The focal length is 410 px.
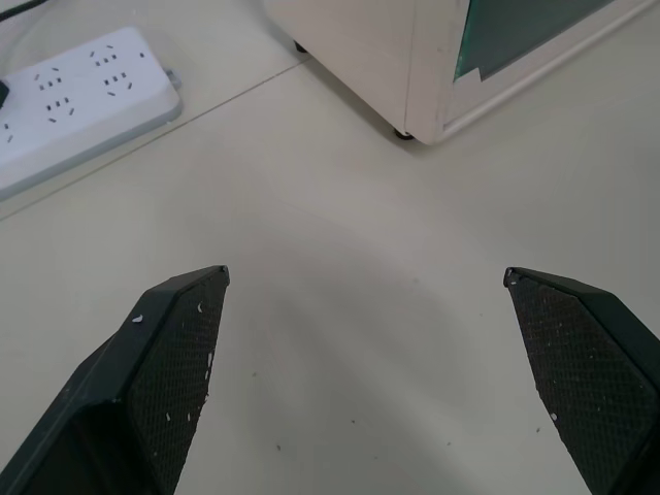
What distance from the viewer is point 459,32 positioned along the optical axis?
0.593ft

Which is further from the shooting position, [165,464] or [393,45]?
[393,45]

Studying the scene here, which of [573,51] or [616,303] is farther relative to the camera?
[573,51]

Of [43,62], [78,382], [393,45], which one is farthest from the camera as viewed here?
[43,62]

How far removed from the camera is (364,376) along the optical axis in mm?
189

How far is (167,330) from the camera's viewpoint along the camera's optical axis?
68 millimetres

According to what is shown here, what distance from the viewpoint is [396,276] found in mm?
213

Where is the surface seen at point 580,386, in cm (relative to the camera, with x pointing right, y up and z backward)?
(4.5, -2.5, -7.2)

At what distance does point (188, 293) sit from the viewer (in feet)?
0.258

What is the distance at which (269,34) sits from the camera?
1.092 ft

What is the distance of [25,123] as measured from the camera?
0.272m

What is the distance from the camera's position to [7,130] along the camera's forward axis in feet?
0.884

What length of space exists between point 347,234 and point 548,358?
15.3cm

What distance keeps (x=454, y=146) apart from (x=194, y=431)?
0.742ft

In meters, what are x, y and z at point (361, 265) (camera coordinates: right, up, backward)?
(0.016, -0.009, -0.218)

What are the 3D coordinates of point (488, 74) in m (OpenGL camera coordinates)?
(0.090, 0.100, -0.228)

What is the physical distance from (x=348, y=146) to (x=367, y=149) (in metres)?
0.013

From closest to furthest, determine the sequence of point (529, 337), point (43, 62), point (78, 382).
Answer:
1. point (78, 382)
2. point (529, 337)
3. point (43, 62)

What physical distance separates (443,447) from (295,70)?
26.7cm

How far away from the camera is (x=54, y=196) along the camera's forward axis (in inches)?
10.41

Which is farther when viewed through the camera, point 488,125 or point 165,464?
point 488,125

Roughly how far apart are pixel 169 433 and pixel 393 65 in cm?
21.1

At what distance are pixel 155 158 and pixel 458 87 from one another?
19.8cm
